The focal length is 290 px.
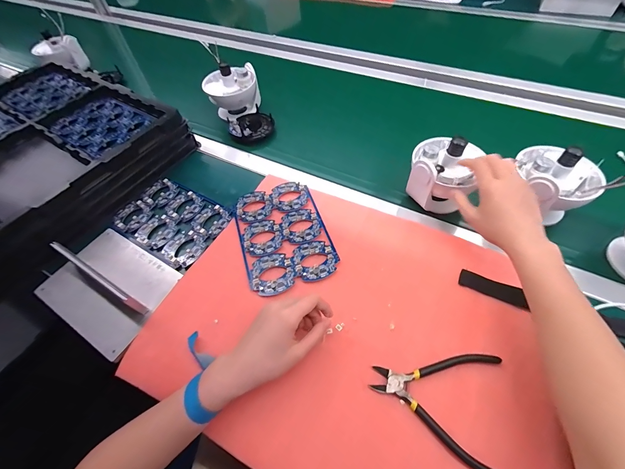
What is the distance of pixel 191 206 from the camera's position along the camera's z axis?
531 millimetres

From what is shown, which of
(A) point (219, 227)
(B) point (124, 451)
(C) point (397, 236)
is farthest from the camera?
(A) point (219, 227)

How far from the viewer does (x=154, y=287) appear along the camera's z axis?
1.423 ft

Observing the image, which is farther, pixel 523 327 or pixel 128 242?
pixel 128 242

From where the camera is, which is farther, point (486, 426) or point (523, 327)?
point (523, 327)

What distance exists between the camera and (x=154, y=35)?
1.14 m

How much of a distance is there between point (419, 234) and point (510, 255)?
125 millimetres

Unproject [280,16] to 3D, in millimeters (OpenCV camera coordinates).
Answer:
(-157, -1056, 1400)

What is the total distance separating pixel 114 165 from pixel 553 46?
1431 millimetres

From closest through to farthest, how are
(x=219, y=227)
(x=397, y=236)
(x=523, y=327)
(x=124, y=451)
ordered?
(x=124, y=451), (x=523, y=327), (x=397, y=236), (x=219, y=227)

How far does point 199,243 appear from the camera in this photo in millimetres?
484

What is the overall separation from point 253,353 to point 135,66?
1.42m

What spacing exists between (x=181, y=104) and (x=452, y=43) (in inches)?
46.70

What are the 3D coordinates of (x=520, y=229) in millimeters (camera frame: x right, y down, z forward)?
(253, -6, 351)

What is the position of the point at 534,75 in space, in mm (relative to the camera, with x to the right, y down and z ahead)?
(861, -615, 1119)

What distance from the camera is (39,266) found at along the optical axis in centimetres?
47.2

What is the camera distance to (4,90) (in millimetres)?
691

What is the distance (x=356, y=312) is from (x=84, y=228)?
480 millimetres

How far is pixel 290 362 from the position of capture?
1.047 feet

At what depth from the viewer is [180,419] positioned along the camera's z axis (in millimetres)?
322

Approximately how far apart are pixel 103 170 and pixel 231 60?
412 mm

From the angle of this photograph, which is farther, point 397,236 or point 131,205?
point 131,205

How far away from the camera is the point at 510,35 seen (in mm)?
1099
